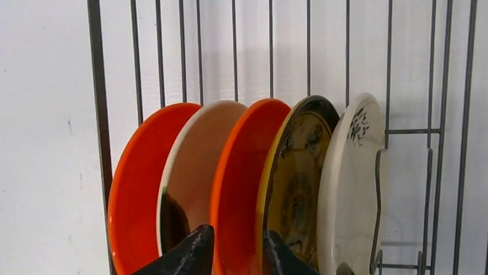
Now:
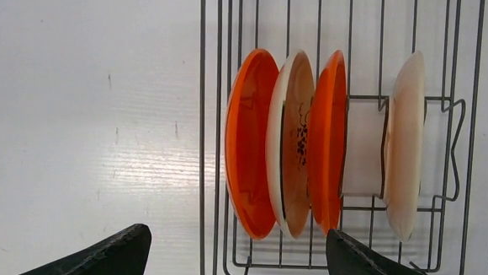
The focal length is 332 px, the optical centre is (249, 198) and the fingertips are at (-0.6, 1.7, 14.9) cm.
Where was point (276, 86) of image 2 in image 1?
[165, 165]
